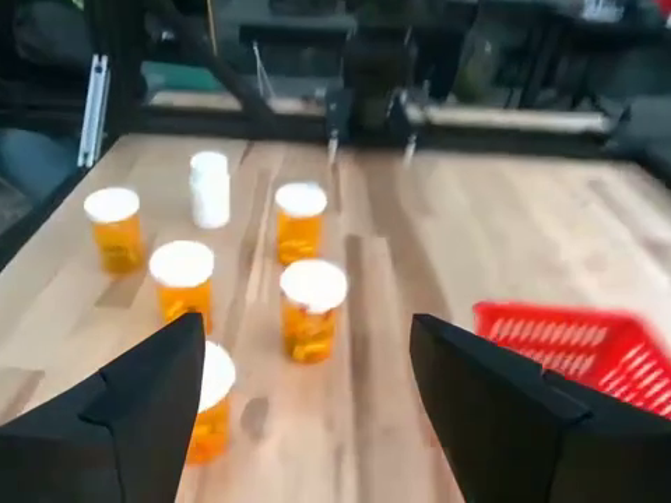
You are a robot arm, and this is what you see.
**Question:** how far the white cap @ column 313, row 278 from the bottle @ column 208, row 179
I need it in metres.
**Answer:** Around 0.18 metres.

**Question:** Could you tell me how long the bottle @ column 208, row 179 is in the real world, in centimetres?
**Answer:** Around 8 centimetres.

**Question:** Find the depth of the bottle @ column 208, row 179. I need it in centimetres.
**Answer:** Around 44 centimetres.

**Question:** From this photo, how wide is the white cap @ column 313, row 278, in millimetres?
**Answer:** Around 46 millimetres.

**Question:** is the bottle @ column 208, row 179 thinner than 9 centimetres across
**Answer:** Yes.

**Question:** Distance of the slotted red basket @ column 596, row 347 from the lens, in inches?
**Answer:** Around 12 inches.

